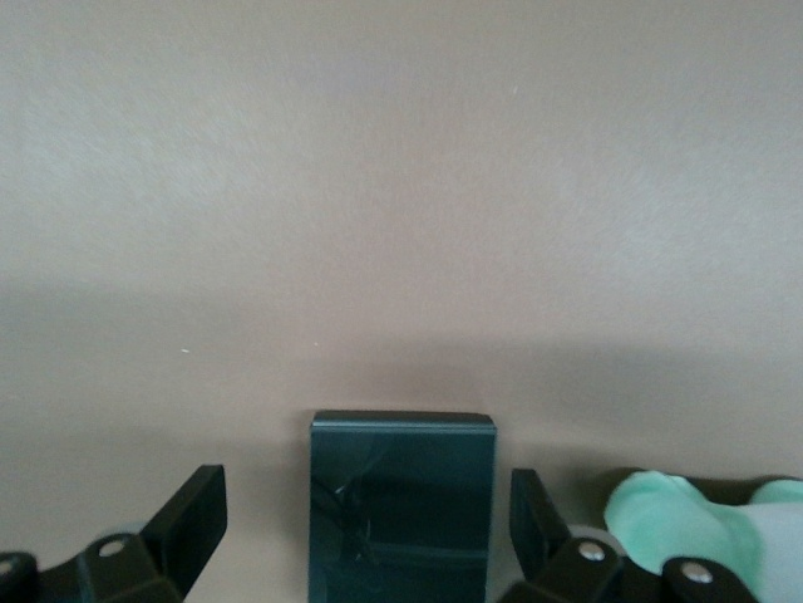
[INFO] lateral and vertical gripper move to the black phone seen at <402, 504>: 0.4 in to the right and 0.9 in down.
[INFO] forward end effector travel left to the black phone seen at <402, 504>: 0.9 in.
